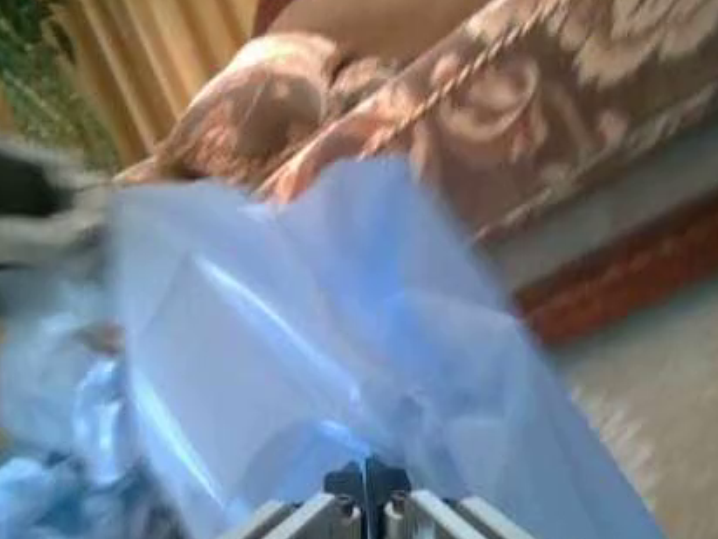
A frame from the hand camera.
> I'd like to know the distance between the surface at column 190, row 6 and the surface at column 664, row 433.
7.8 ft
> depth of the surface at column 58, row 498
4.0 ft
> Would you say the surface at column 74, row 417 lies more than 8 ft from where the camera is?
no
